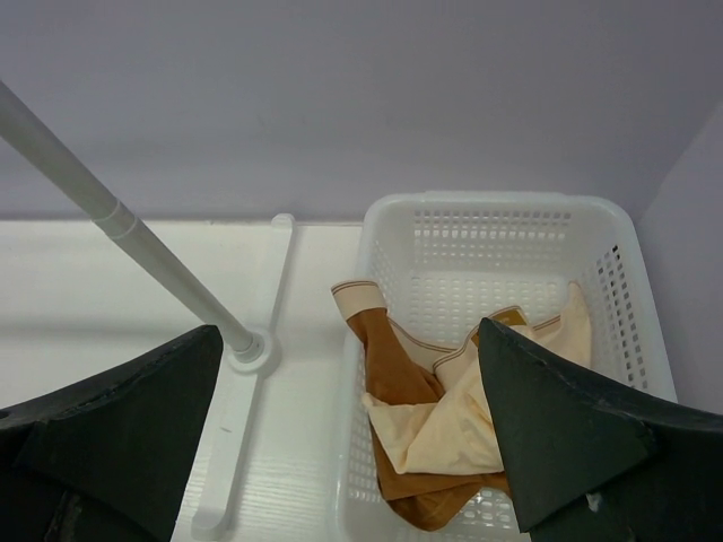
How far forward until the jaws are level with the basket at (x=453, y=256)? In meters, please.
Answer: 0.264 meters
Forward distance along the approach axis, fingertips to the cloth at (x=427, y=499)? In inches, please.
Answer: 0.6 inches
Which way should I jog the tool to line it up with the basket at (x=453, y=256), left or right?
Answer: right
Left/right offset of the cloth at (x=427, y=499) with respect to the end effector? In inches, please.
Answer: 2.4 inches to the right
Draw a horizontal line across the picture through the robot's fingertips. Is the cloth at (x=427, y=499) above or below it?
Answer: below
